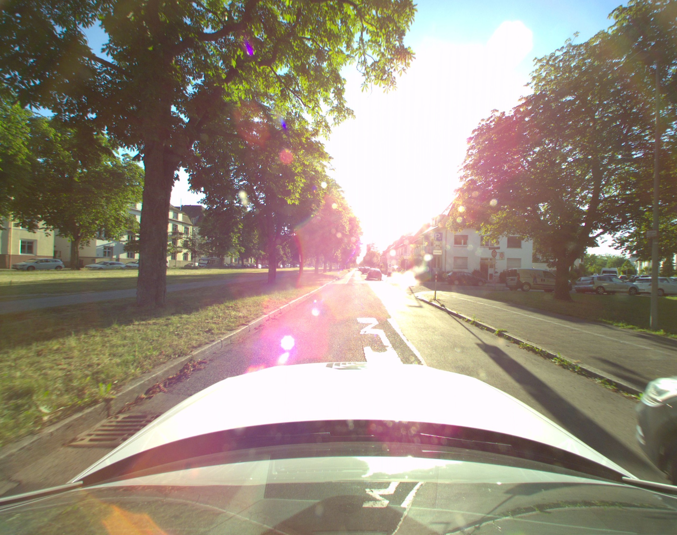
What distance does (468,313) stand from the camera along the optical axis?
29.5ft

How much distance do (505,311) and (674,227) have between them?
11803mm

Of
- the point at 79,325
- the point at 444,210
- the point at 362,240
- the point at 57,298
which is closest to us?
the point at 79,325

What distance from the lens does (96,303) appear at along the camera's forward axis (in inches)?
296

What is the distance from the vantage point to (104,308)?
7030 mm

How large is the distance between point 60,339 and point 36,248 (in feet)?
157

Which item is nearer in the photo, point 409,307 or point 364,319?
point 364,319

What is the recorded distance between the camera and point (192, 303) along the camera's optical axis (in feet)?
26.3

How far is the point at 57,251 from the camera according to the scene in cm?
4218

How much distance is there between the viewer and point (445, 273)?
1198 inches

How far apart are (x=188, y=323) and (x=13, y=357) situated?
100 inches

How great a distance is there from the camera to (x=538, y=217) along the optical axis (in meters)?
13.4

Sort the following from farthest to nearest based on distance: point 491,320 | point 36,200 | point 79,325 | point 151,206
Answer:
point 36,200, point 491,320, point 151,206, point 79,325

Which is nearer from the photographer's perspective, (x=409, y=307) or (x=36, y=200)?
(x=409, y=307)

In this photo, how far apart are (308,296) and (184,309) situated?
692 cm

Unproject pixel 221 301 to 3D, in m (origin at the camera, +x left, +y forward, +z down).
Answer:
(4.25, 8.87, 1.23)

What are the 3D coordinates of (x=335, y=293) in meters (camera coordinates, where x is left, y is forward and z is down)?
(0.45, 15.27, 1.62)

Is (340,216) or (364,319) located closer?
(364,319)

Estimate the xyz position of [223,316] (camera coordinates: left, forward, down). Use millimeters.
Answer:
(3116, 6618, 1298)

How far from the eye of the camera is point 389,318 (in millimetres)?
7800

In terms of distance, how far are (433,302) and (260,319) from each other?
7.89 meters

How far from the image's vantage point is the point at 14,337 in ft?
14.2

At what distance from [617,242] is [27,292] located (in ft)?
107
